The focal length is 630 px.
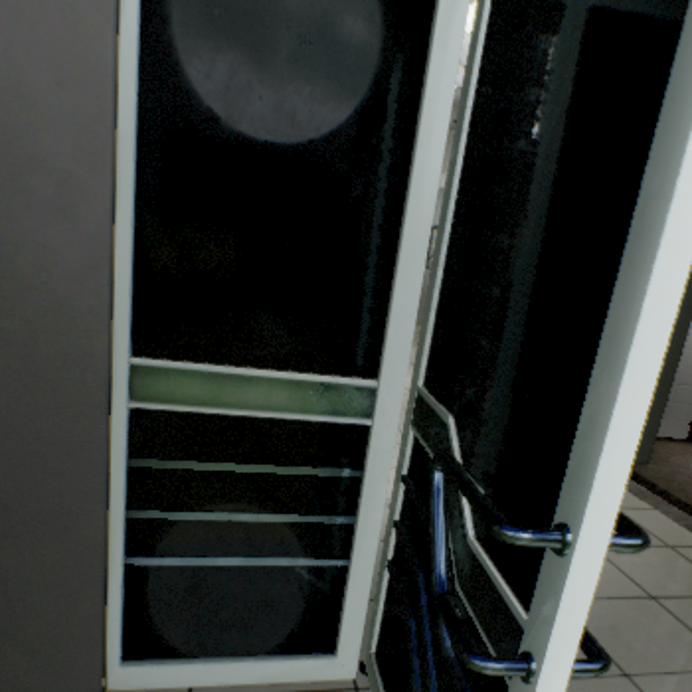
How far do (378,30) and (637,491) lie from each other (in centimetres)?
357

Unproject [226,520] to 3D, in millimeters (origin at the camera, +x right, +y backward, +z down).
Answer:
(-329, -1712, 495)

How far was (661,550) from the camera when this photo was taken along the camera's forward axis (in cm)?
316

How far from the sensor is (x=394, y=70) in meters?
1.60

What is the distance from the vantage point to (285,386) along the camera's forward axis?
167cm

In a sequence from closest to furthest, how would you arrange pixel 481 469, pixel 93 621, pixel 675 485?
pixel 481 469 → pixel 93 621 → pixel 675 485

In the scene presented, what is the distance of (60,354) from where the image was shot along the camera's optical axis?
1.50 meters

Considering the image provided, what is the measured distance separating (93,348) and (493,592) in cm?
104

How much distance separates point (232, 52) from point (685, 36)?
3.33 ft

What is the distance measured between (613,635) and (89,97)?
2.43 m

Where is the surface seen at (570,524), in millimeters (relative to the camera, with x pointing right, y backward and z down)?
(314, -836, 252)

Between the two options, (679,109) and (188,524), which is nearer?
(679,109)

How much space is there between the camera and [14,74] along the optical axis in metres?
1.40

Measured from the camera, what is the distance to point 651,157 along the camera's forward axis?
31.7 inches

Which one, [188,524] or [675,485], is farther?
[675,485]

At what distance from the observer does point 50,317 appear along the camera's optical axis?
4.86 ft

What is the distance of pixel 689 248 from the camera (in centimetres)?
76

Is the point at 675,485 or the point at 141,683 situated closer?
the point at 141,683

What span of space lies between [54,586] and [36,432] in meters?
0.42

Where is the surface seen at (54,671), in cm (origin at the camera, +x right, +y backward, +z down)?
(-79, -162, 89)

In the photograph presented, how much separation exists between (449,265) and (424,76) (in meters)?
0.44

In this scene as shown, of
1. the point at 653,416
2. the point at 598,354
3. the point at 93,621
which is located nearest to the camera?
the point at 598,354

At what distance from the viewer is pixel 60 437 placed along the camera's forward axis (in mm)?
1528
